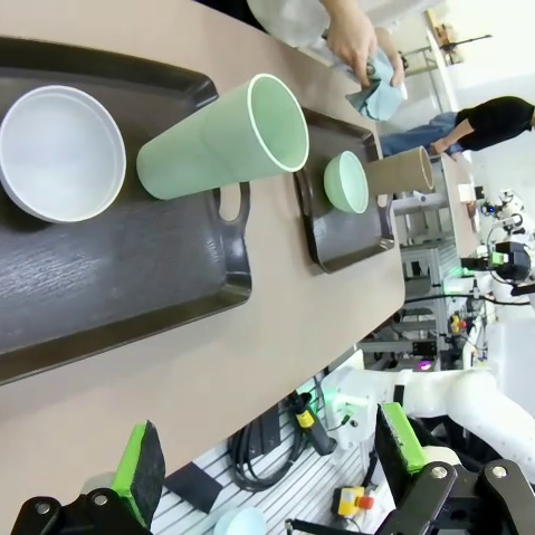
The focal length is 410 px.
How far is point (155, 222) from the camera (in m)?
0.461
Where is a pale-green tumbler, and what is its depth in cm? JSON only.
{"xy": [249, 134], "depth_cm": 32.1}
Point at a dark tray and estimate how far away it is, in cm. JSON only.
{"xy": [3, 296], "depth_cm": 29.7}
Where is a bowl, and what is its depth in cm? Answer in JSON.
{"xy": [60, 155], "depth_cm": 33.5}
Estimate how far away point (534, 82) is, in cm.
367.7
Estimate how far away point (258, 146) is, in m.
0.323
